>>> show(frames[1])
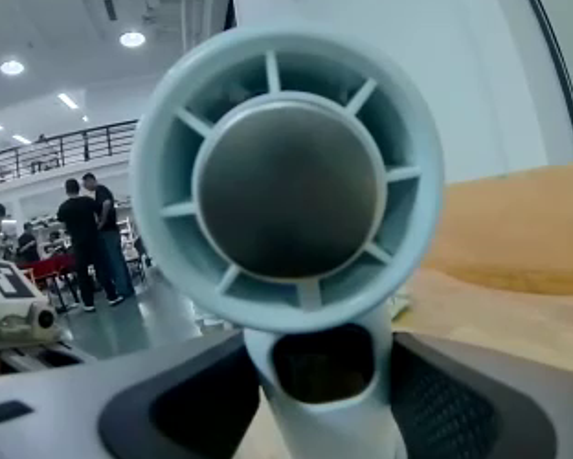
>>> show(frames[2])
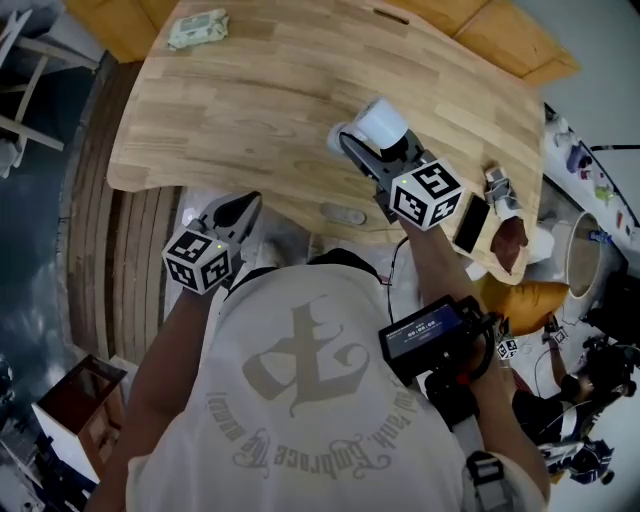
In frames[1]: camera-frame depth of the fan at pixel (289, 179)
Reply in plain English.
I'd estimate 5.8 cm.
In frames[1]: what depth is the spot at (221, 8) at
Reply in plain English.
Somewhere near 409.0 cm.
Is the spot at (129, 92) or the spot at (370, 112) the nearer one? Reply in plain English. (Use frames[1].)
The spot at (370, 112).
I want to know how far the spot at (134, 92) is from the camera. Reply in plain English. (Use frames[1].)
Its depth is about 549.8 cm.
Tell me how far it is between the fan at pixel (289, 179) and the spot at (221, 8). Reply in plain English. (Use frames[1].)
Somewhere around 573.4 cm.
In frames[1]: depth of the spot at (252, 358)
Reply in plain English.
Looks like 8.6 cm.
